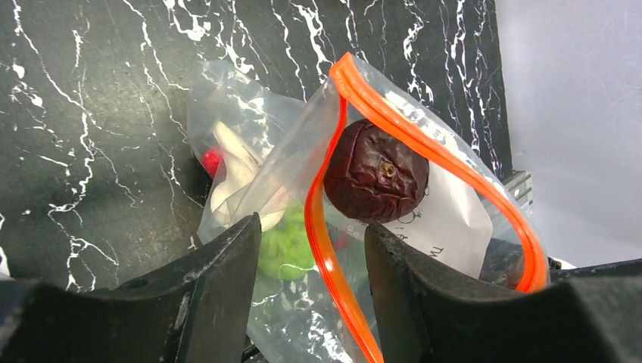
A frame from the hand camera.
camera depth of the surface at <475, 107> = 54.6 centimeters.
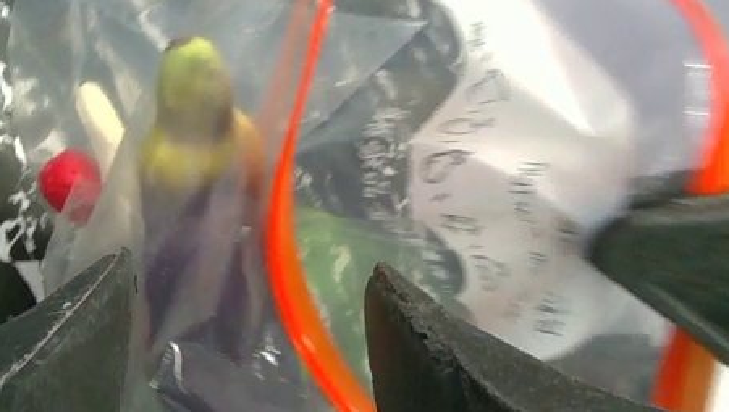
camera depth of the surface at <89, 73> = 36.6 centimeters.
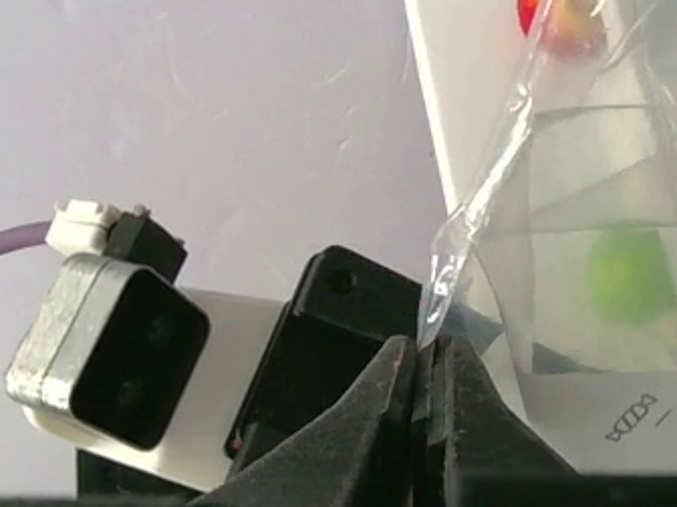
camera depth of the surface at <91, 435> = 24.4 centimeters.
